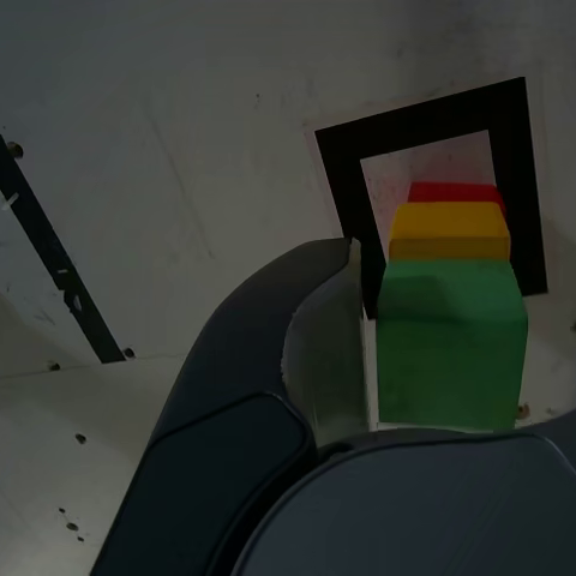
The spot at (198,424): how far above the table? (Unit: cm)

18.0 centimetres

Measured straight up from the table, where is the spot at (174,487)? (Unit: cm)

19.0 centimetres

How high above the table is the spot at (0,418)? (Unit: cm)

0.0 centimetres

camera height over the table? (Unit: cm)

22.9 centimetres

